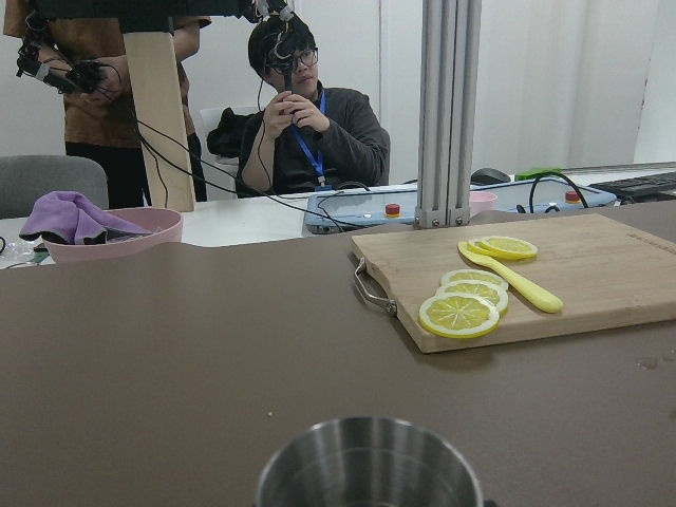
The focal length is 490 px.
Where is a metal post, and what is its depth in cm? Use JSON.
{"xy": [451, 21], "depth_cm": 55.1}
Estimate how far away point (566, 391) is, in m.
0.32
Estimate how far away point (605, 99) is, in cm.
223.3
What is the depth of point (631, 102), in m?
2.13
